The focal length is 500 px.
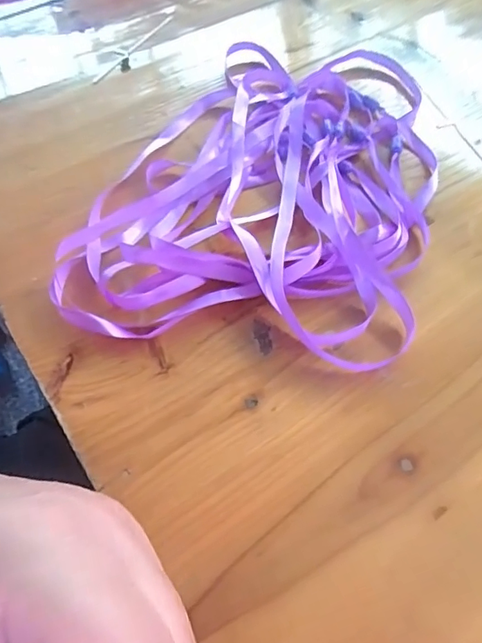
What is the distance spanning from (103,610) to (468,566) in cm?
18.3

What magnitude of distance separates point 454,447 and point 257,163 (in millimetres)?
230

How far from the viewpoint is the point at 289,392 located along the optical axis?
0.269m

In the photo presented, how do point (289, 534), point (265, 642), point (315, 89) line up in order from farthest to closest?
point (315, 89) > point (289, 534) > point (265, 642)

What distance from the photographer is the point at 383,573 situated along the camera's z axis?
8.63 inches

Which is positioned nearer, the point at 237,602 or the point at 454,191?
the point at 237,602

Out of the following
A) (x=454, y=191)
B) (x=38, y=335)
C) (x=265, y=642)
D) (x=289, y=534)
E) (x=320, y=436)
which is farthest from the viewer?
(x=454, y=191)

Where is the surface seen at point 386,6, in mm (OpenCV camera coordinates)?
(140, -304, 484)

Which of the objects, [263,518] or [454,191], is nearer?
[263,518]

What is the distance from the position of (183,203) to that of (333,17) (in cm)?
28.2

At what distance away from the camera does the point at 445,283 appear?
307 mm

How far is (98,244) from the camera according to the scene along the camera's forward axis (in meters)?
0.322

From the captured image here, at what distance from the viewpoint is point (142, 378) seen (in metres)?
0.274

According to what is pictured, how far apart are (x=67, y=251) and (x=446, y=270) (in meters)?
0.238

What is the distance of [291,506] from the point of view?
23.8cm

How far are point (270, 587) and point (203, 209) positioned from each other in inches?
9.31

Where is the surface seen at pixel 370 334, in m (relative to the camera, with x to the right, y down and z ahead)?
(0.075, 0.008, 0.287)

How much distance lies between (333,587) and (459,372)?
0.437 feet

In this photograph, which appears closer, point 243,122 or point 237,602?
point 237,602

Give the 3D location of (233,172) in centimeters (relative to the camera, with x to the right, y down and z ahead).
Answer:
(-0.5, -10.4, 34.9)

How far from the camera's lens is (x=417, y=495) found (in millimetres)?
239

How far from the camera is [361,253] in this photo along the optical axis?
30.0cm

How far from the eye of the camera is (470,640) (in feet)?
0.671
